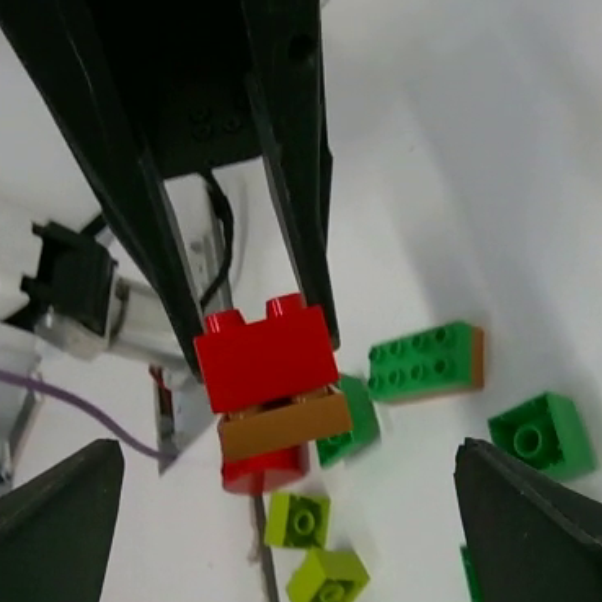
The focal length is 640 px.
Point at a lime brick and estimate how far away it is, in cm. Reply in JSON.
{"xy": [297, 516], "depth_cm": 37.3}
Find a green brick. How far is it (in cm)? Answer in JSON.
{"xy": [330, 579], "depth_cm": 33.7}
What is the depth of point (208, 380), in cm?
15.4
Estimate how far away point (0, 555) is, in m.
0.088
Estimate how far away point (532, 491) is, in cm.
10.7
